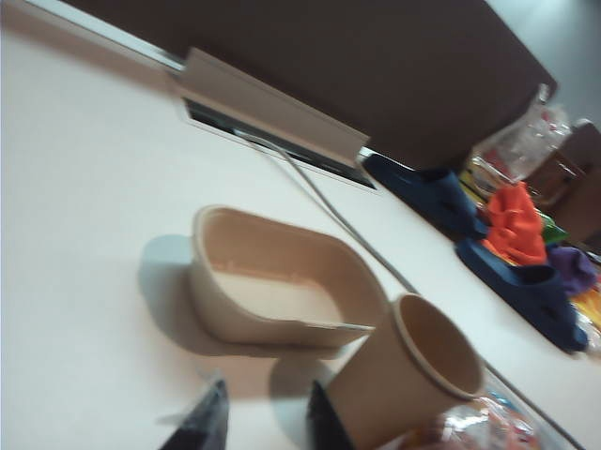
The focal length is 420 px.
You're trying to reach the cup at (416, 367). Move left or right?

Right

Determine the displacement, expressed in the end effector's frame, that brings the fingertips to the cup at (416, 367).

2.7 inches right, then 4.3 inches down, then 4.3 inches forward

